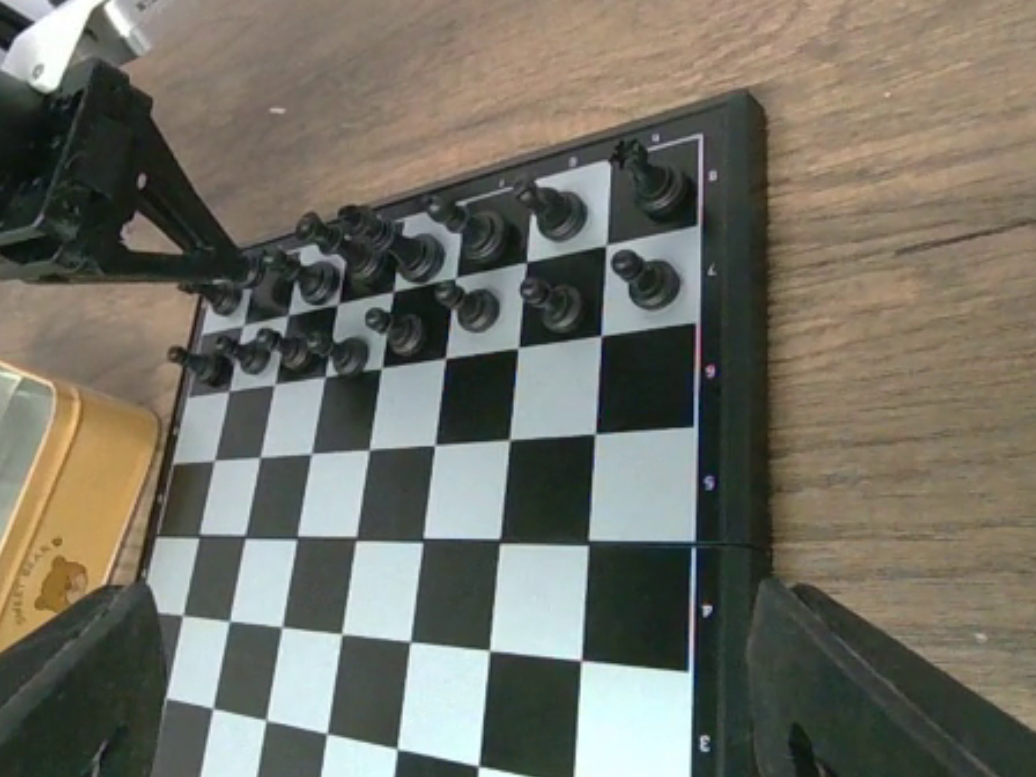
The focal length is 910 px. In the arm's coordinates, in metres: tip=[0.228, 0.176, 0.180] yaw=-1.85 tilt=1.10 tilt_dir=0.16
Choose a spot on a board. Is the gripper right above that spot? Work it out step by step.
Board: pixel (468, 528)
Where the gripper would land: (918, 737)
Gap right in the picture ~ -0.116 m
Gap up in the picture ~ 0.064 m
Picture right, in the arm's axes = (cos(yaw), sin(yaw)) = (cos(-1.85), sin(-1.85)) = (-0.276, -0.961)
Picture up, in the arm's axes = (-sin(yaw), cos(yaw)) = (0.961, -0.276)
Move = gap right * picture right + gap up * picture up = -0.116 * (-0.276, -0.961) + 0.064 * (0.961, -0.276) = (0.094, 0.094) m
Target = tip + move = (0.228, 0.176) + (0.094, 0.094) = (0.322, 0.270) m
Length of the move = sqrt(0.094**2 + 0.094**2) = 0.133 m
Lined up (within 0.02 m)? 0.133 >= 0.02, so no
